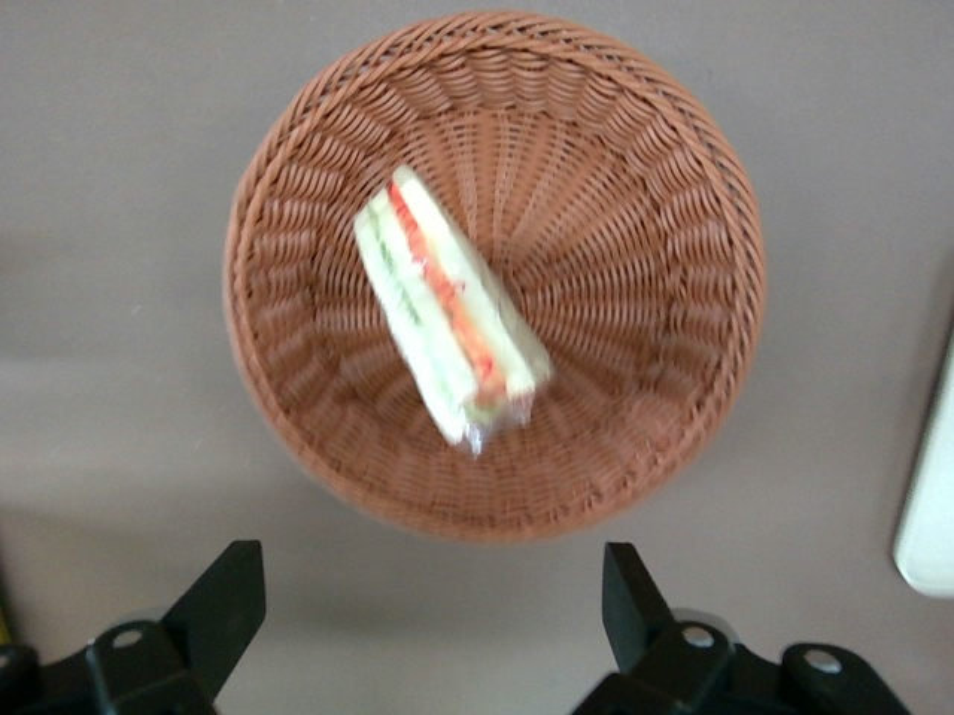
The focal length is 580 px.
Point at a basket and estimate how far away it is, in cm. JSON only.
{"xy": [655, 224], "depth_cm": 34.0}
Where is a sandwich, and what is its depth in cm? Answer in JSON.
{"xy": [447, 321], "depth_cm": 26.9}
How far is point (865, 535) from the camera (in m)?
0.421
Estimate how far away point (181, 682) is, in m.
0.086
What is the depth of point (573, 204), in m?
0.338
